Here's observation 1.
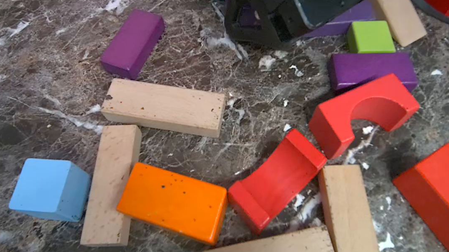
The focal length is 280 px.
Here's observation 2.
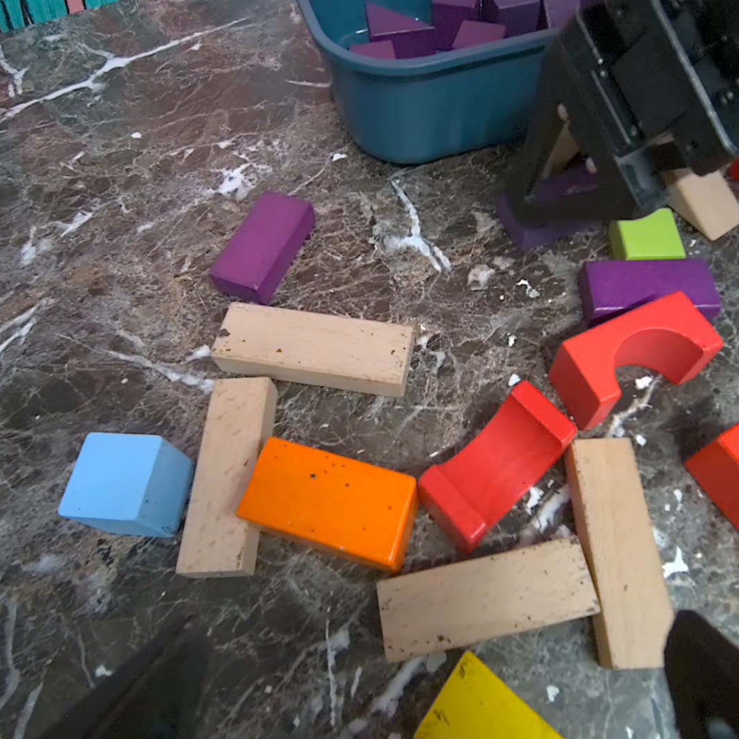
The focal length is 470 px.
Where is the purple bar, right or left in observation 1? left
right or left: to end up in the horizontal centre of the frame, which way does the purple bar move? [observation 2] right
